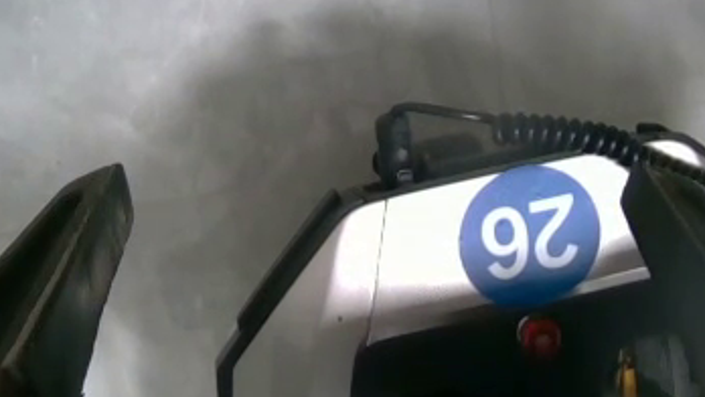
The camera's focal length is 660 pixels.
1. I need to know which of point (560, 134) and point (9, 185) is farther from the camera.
point (9, 185)
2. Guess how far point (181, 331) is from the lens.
26.7 in
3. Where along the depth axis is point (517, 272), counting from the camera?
17.8 in
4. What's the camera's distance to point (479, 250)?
17.6 in
